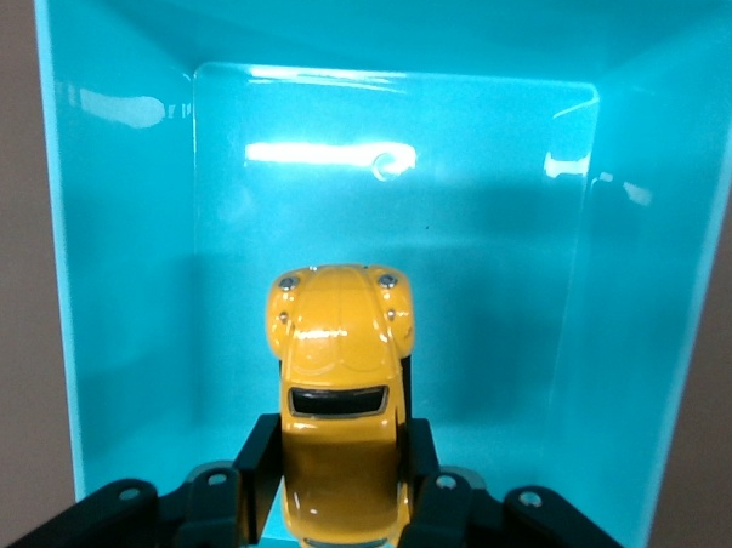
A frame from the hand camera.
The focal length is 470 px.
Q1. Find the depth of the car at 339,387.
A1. Roughly 13.7 cm.

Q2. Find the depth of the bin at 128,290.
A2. Roughly 22.1 cm.

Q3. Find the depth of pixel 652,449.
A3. Roughly 18.4 cm.

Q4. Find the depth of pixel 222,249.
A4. Roughly 27.7 cm.

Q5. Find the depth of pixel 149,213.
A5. Roughly 23.4 cm.

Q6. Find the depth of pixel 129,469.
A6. Roughly 22.7 cm.

